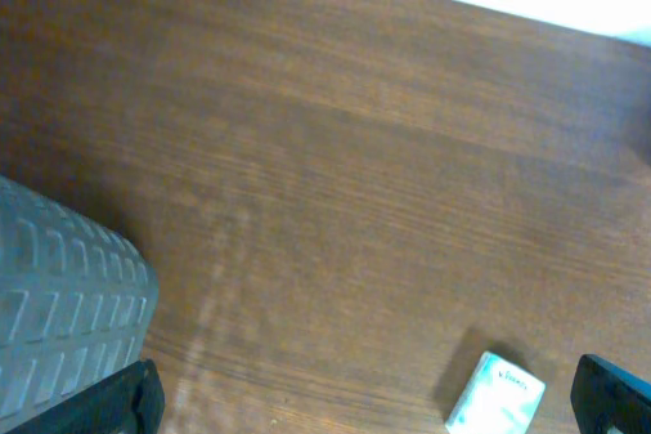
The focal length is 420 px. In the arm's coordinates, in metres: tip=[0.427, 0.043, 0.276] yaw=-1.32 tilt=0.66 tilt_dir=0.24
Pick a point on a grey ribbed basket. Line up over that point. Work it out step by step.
Grey ribbed basket: pixel (58, 282)
Where the gripper would land: (365, 334)
Gap right in the image ≈ -0.166 m
Gap up in the image ≈ 0.031 m
Image right, in the arm's axes = (cos(yaw), sin(yaw)) = (cos(-1.32), sin(-1.32)) = (0.248, -0.969)
Image up, in the arm's axes = (-sin(yaw), cos(yaw)) = (0.969, 0.248)
Move = gap right * image right + gap up * image up = -0.166 * (0.248, -0.969) + 0.031 * (0.969, 0.248) = (-0.011, 0.169) m
Target = tip + move = (0.427, 0.043) + (-0.011, 0.169) = (0.416, 0.212) m
Length of the move = sqrt((-0.011)^2 + 0.169^2) = 0.169 m
Lined up to begin with (within 0.02 m)? 0.169 >= 0.02, so no
